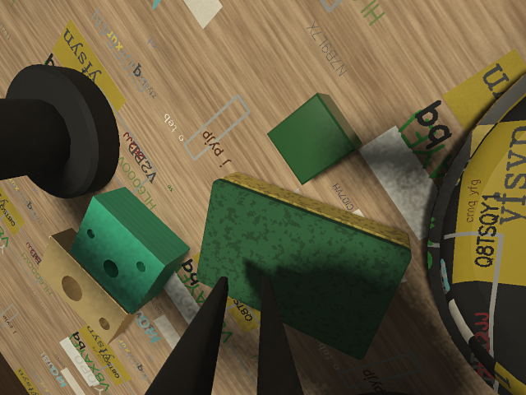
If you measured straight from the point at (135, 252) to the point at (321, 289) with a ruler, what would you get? 11.8 cm
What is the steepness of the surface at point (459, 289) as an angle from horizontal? 34°
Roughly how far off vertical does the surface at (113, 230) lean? 90°
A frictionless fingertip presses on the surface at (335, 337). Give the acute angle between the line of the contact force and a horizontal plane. 90°
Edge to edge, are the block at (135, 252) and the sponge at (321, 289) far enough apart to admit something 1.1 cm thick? Yes
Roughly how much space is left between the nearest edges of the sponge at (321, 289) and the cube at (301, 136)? 1.3 cm
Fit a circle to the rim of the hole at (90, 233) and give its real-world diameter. 0.7 cm
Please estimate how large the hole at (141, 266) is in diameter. 0.7 cm
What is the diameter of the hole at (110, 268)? 1.3 cm
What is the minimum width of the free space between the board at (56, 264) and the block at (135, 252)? 1.7 cm
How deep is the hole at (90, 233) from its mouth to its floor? 0.3 cm
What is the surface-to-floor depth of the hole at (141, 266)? 0.5 cm
